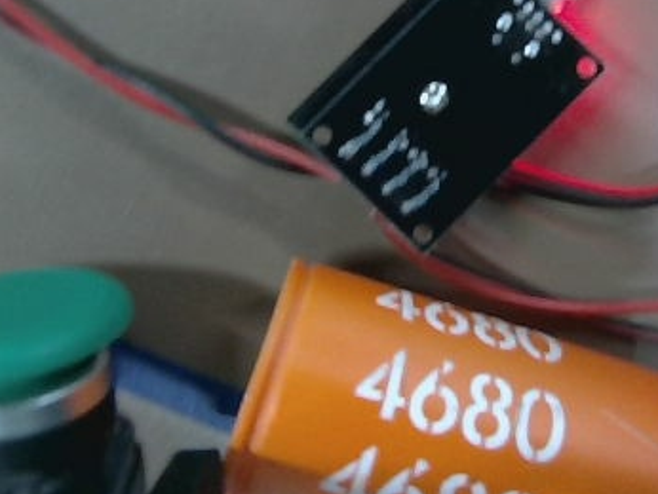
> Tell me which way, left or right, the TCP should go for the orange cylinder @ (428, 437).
left
